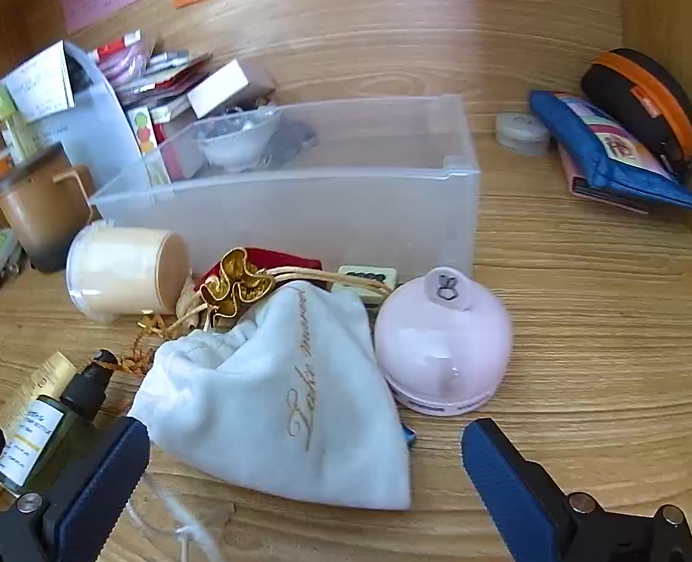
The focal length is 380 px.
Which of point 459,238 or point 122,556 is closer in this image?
point 122,556

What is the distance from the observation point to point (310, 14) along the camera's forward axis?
34.3 centimetres

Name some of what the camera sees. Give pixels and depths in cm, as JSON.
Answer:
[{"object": "blue wallet", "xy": [610, 155], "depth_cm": 22.4}, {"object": "white drawstring pouch", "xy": [285, 401], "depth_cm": 11.8}, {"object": "pink dome jar", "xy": [445, 342], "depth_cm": 13.7}, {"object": "gold ribbon ornament", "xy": [236, 281], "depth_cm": 16.3}]

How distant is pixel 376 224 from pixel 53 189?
0.292m

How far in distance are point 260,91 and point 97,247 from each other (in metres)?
0.272

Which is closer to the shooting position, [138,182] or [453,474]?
[453,474]

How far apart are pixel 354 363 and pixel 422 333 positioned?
0.092 feet

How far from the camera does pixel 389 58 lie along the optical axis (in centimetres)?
36.9

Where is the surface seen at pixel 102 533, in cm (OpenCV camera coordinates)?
(-5.3, 5.6, 5.7)

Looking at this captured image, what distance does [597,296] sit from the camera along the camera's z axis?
195 mm

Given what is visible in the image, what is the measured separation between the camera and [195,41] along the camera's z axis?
367mm

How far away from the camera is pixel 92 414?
5.81 inches

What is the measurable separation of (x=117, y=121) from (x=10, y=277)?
223mm

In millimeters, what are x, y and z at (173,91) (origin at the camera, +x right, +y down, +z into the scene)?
(-169, -200, 323)

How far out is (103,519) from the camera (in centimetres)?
5.9

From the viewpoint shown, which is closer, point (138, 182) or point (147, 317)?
point (147, 317)

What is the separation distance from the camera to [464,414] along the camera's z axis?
152mm

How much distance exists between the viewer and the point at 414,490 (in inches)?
5.04
